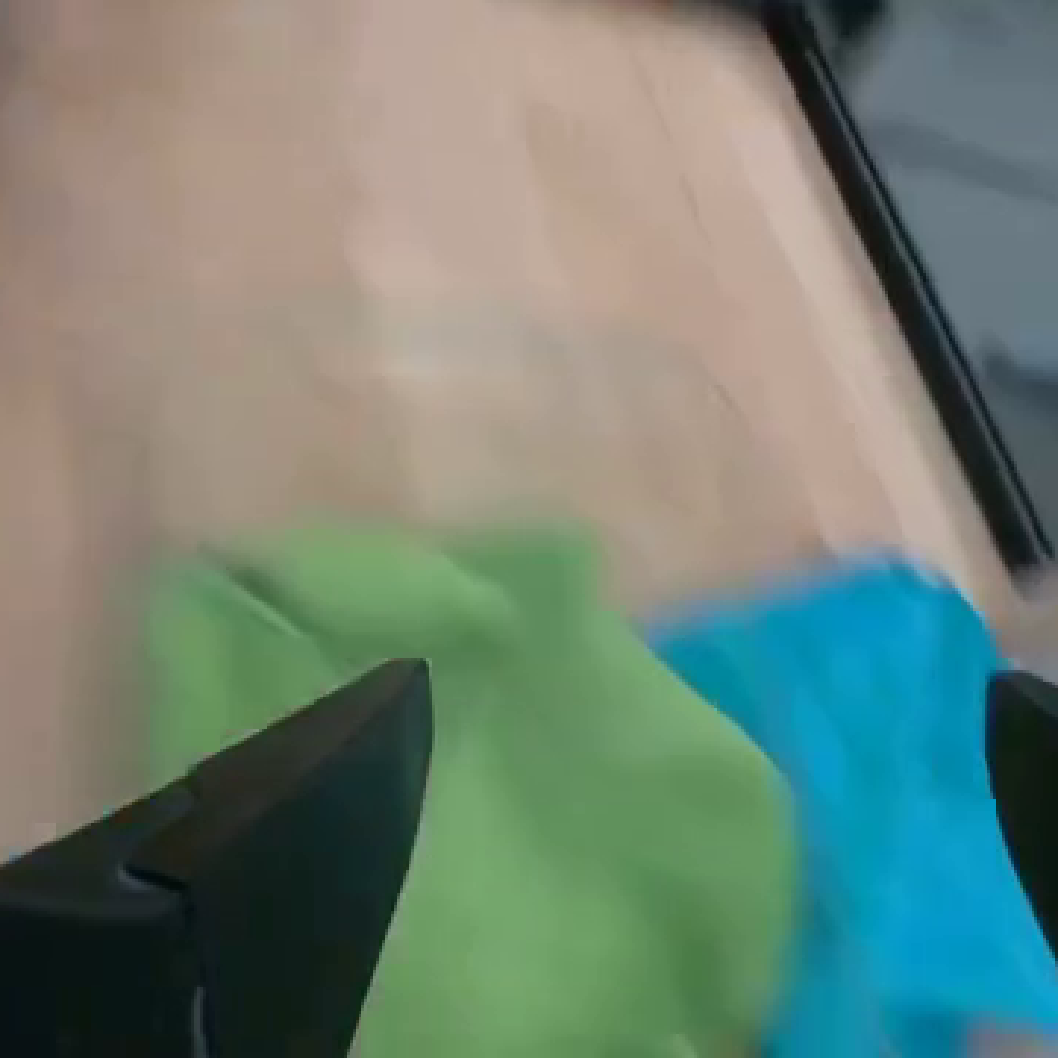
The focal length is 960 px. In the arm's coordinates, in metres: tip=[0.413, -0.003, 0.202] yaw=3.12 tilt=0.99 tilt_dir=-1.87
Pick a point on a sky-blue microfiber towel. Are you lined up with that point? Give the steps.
Sky-blue microfiber towel: pixel (844, 662)
Going straight down, the gripper lands at: (450, 906)
Error right in the picture ~ 0.141 m
Error up in the picture ~ 0.101 m
Picture right, in the arm's axes = (cos(yaw), sin(yaw)) = (cos(3.12), sin(3.12)) = (-1.000, 0.022)
Picture up, in the arm's axes = (-sin(yaw), cos(yaw)) = (-0.022, -1.000)
Move = error right * picture right + error up * picture up = 0.141 * (-1.000, 0.022) + 0.101 * (-0.022, -1.000) = (-0.143, -0.098) m
New position = tip + move = (0.413, -0.003) + (-0.143, -0.098) = (0.270, -0.101) m
Length of the move = sqrt((-0.143)**2 + (-0.098)**2) = 0.173 m
Lined up (within 0.02 m)? 0.173 >= 0.02, so no
